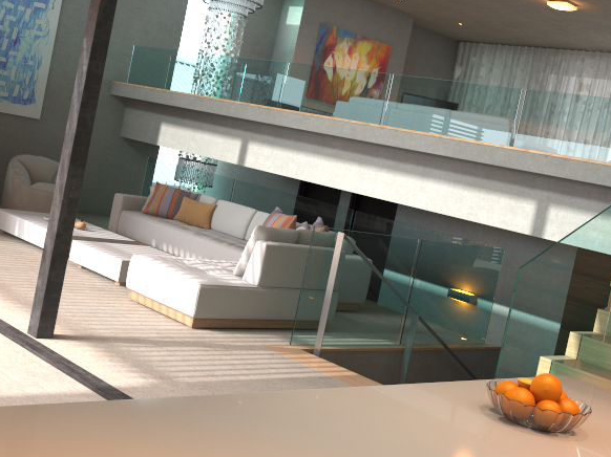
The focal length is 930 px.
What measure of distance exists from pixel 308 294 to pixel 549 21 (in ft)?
28.6

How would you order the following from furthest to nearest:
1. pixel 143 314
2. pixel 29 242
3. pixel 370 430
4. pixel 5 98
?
pixel 5 98 → pixel 29 242 → pixel 143 314 → pixel 370 430

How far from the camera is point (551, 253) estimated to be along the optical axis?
232 inches

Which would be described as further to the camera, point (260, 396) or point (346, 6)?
point (346, 6)

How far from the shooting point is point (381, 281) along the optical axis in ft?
26.6

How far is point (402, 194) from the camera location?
9.71m

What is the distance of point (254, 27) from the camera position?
48.9 ft

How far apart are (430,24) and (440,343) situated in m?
9.87

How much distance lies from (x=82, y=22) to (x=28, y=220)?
4147mm

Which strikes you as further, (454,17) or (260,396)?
(454,17)

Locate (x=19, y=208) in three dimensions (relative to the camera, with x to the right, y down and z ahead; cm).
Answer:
(-346, -25, 1133)

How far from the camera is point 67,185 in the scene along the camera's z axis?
19.9ft

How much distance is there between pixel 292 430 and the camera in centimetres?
224

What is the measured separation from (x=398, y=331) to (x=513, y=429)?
18.8ft

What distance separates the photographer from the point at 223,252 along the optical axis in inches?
387

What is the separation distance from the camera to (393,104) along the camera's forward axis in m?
9.80

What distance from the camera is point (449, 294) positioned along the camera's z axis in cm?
881

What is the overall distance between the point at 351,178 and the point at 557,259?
4508 millimetres

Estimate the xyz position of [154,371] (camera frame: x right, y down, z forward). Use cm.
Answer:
(-95, 90, 591)

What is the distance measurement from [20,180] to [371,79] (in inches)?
177

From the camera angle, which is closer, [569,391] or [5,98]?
[569,391]

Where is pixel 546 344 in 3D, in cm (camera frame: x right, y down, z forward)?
(158, 76, 606)

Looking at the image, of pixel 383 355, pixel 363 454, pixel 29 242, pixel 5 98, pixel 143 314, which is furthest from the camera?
pixel 5 98
